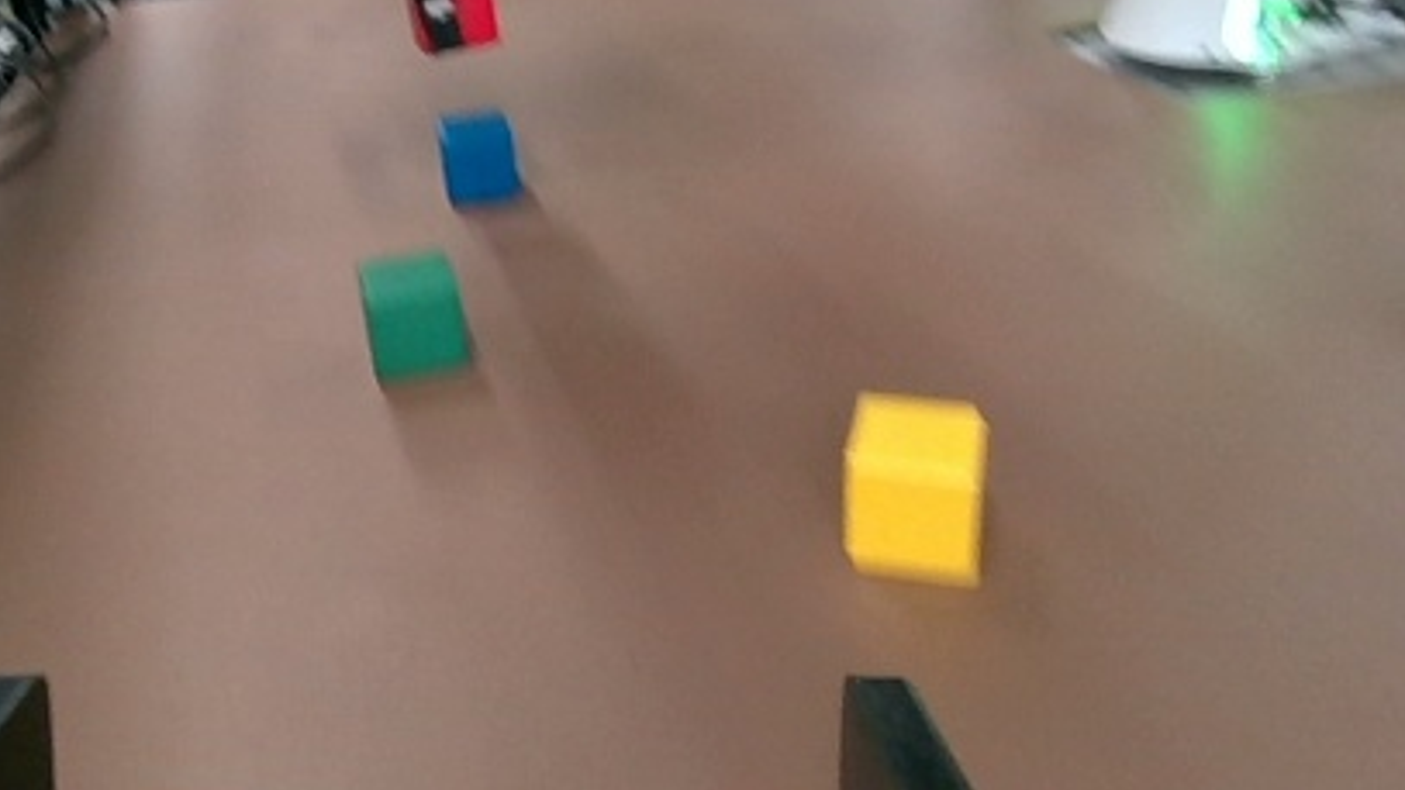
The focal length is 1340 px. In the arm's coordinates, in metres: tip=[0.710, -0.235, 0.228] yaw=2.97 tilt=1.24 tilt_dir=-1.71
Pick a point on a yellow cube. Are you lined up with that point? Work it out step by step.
Yellow cube: pixel (913, 446)
Going straight down, the gripper lands: below the image
Offset right in the image ≈ 0.140 m
Offset up in the image ≈ 0.319 m
Image right, in the arm's axes = (cos(yaw), sin(yaw)) = (cos(2.97), sin(2.97)) = (-0.985, 0.171)
Image up, in the arm's axes = (-sin(yaw), cos(yaw)) = (-0.171, -0.985)
Move = offset right × image right + offset up × image up = 0.140 × (-0.985, 0.171) + 0.319 × (-0.171, -0.985) = (-0.192, -0.290) m
Target = tip + move = (0.710, -0.235) + (-0.192, -0.290) = (0.518, -0.525) m
Length of the move = √((-0.192)² + (-0.290)²) = 0.348 m
Lined up (within 0.02 m)? 0.348 ≥ 0.02, so no
